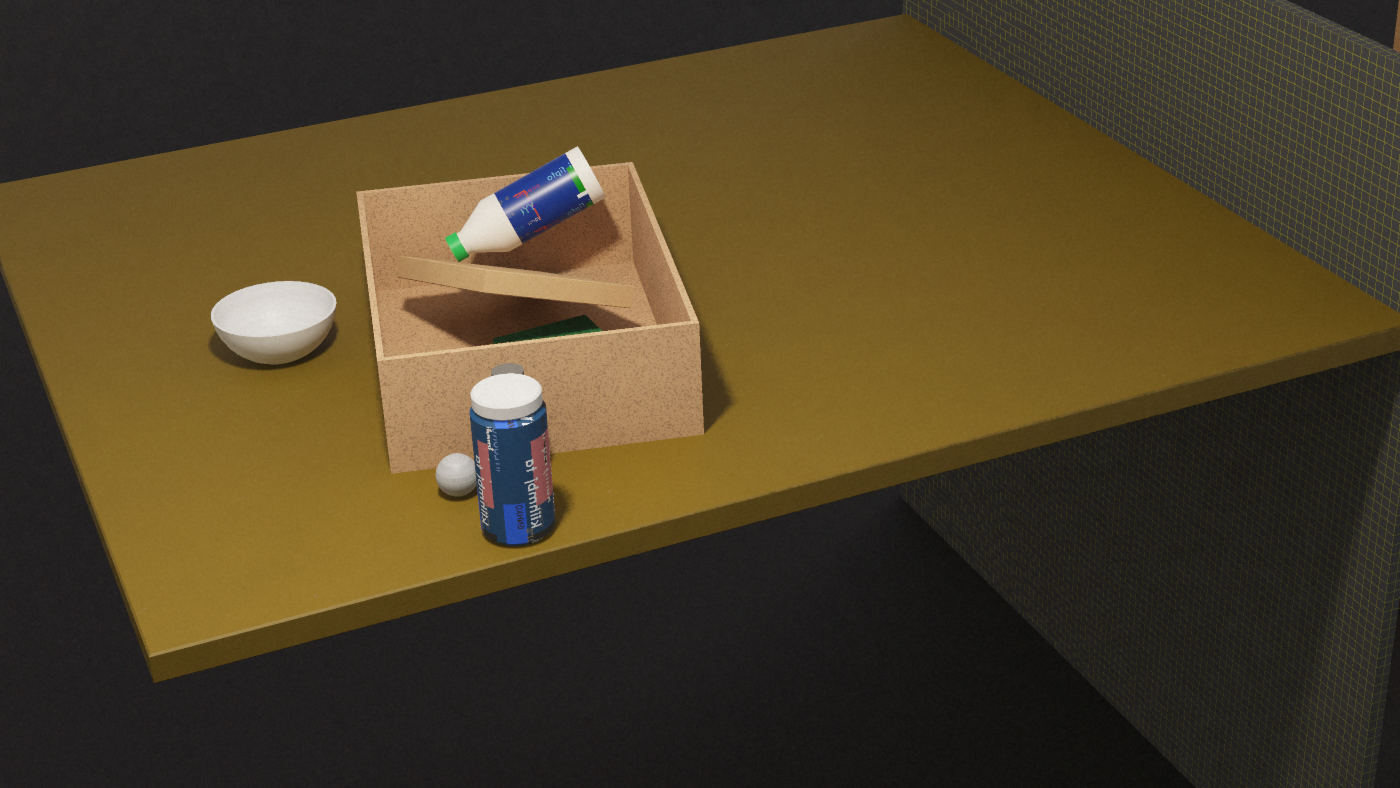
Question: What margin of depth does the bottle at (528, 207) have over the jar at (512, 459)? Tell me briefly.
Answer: About 0.40 m further away.

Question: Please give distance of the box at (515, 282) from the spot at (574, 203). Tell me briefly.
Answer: Close to 0.19 m.

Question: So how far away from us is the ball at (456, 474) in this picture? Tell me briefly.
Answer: Roughly 2.02 m.

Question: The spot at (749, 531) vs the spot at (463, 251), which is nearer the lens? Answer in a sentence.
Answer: The spot at (463, 251) is the nearer one.

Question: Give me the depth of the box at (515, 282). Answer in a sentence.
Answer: The depth is 2.17 m.

